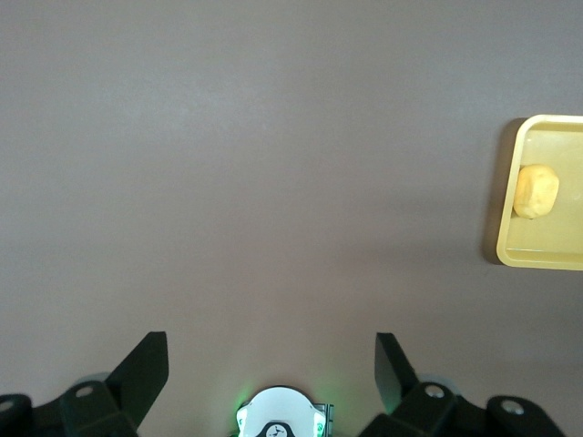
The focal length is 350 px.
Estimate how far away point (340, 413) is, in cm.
72.0
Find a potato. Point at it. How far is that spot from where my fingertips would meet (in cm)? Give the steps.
Where the fingertips would meet: pixel (272, 355), depth ≈ 16.4 cm
Potato: pixel (537, 187), depth ≈ 56.4 cm
Ahead = object depth - fingertip depth = 56.4 - 16.4 = 40.0 cm
Right of the fingertips ≈ 40.3 cm
Down from the fingertips ≈ -11.9 cm
Distance = √(ahead² + right² + down²) = √(40.0² + 40.3² + (-11.9)²) = 58.0 cm
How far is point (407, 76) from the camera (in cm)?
57.6
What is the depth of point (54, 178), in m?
0.647
